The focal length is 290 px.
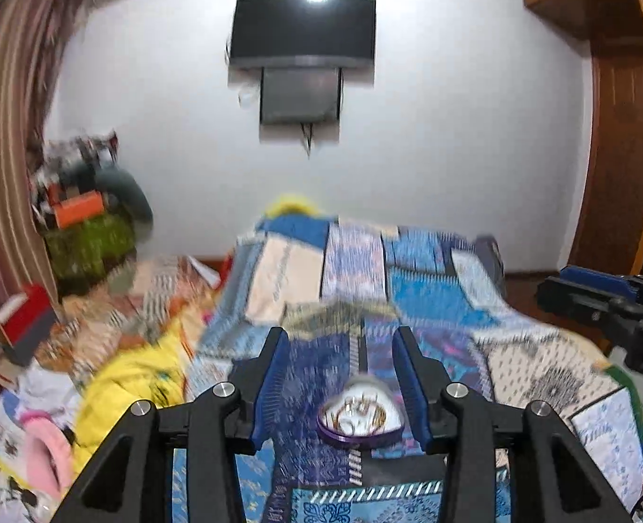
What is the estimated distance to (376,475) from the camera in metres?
0.24

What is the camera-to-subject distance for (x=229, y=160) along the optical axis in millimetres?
1421

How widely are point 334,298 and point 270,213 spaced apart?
100.9cm

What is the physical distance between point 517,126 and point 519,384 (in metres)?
1.69

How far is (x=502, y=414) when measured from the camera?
5.8cm

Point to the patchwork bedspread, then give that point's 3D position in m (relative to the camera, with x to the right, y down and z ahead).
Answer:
(435, 288), at (0.306, 0.073, 0.736)

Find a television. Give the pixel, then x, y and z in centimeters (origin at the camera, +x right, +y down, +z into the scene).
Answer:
(303, 28), at (-11.2, -113.9, 108.8)

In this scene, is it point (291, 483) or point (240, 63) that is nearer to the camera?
point (291, 483)

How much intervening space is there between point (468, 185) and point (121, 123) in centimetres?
209.3

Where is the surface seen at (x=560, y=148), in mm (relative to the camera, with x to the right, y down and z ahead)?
(1637, -797, 1392)

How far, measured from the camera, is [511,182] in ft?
4.94

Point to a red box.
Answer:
[24,321]

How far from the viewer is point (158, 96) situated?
48.45 inches

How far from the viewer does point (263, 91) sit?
1.22 m

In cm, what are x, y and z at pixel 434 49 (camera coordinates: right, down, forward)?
(59.0, -115.7, 118.4)

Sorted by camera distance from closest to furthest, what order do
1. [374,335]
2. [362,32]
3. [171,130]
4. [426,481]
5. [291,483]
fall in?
[426,481], [291,483], [374,335], [362,32], [171,130]

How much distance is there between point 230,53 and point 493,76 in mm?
1467

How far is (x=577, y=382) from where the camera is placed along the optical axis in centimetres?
28.1

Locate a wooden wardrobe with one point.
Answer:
(624,146)

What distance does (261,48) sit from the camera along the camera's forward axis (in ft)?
3.69

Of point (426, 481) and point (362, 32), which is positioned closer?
point (426, 481)

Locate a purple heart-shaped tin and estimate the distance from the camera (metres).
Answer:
(361, 423), 0.291 metres
